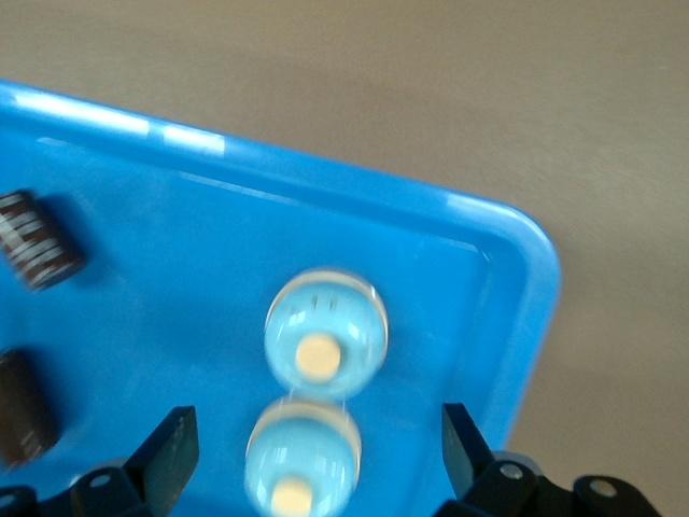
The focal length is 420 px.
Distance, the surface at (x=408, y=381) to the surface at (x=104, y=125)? 19.8 centimeters
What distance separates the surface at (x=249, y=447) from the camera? 21.8 centimeters
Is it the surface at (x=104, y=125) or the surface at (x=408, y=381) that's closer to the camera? The surface at (x=104, y=125)
